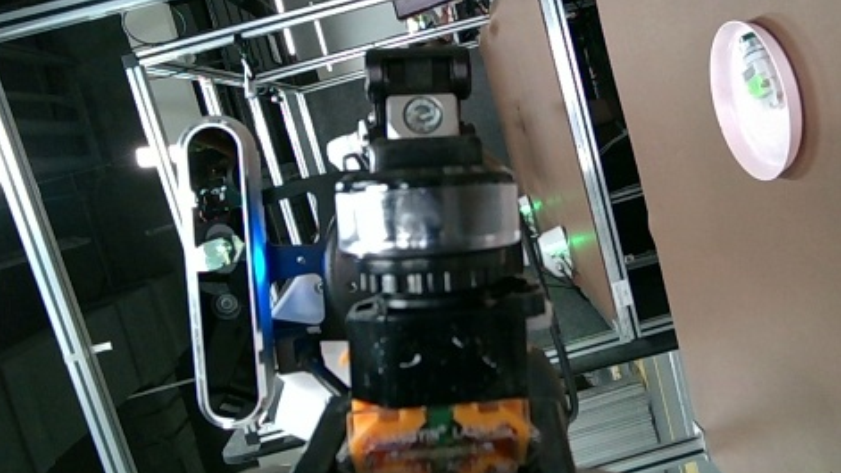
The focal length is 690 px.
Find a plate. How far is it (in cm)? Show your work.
Pixel: (754, 88)
Endpoints: (737, 21), (776, 177)
Size in the image = √((776 − 737)² + (177 − 21)²) = 161 px
Real size ≈ 17.8 cm
Distance from the camera = focal length × real size / size in the image = 690 × 17.8 / 161 = 76.3 cm
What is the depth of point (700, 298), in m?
1.20
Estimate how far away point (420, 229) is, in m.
0.12
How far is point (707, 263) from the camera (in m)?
1.12
